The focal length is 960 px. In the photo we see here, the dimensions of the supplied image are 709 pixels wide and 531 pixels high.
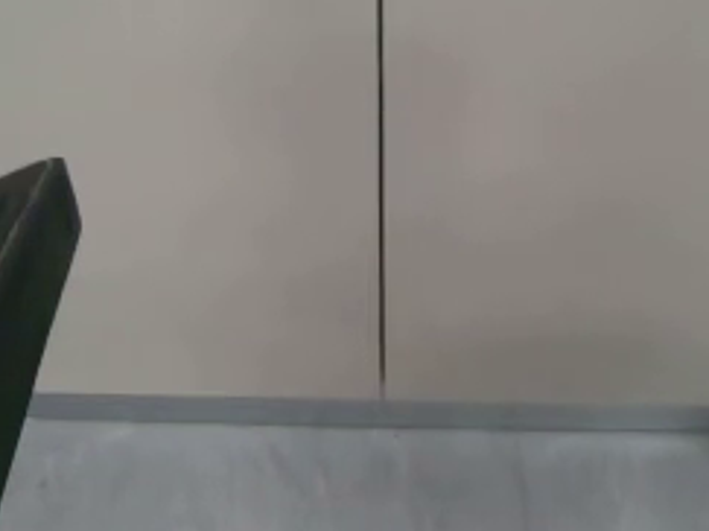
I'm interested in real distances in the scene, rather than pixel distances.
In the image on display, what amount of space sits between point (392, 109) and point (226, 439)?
402 millimetres

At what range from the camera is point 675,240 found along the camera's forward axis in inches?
24.62

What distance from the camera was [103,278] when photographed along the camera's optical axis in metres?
0.657

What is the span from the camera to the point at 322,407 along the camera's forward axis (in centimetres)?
84.0

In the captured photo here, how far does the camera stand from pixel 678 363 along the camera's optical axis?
716 millimetres

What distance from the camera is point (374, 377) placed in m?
0.735

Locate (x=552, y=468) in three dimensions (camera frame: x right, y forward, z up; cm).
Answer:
(16.8, 81.7, -17.3)

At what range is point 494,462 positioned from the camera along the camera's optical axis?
0.822 meters

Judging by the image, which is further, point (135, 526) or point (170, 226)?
point (135, 526)

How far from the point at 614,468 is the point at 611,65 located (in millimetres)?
413

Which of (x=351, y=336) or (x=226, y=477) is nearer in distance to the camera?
(x=351, y=336)

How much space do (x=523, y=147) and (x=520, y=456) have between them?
35.1 cm

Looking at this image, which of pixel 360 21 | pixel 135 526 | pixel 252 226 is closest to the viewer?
pixel 360 21

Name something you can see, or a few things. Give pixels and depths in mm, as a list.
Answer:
- cupboard doors [380, 13]: 506 mm

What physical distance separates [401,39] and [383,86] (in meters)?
0.033

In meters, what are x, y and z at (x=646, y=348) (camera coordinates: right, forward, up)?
(0.215, 0.705, -0.061)

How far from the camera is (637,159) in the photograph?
575 mm

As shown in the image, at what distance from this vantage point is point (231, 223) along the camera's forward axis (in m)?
0.619
